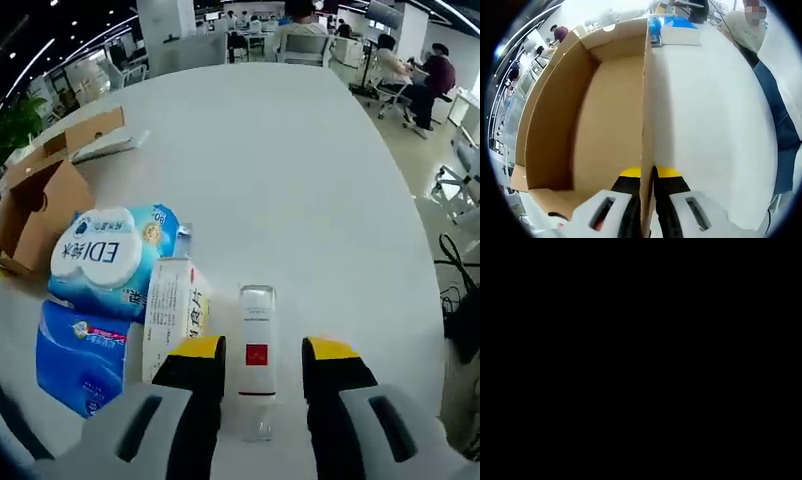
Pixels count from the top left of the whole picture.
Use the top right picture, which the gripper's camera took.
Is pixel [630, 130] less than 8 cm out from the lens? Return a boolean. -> False
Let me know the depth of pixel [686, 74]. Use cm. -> Roughly 17.3 cm.
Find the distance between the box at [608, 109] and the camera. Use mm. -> Roughly 157 mm.
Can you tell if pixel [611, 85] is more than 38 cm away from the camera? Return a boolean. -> False
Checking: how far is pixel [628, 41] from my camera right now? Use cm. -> Roughly 16.0 cm.
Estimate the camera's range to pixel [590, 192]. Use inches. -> Roughly 4.4 in.
